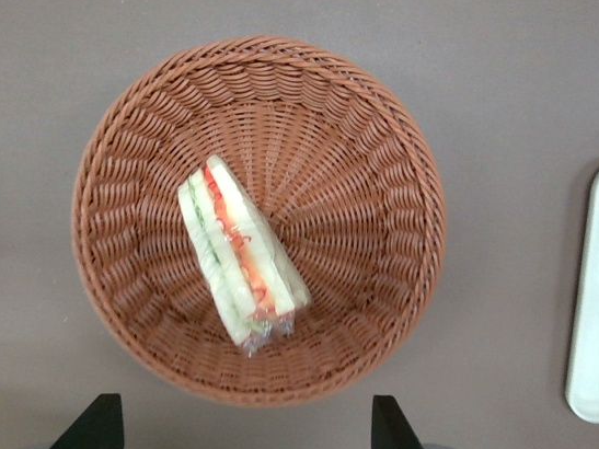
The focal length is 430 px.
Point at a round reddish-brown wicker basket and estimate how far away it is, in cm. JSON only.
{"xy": [367, 139], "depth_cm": 33.7}
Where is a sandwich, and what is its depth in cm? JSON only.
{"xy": [241, 256], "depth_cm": 28.9}
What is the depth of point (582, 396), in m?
0.427
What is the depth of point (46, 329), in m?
0.412
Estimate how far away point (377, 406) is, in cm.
13.8
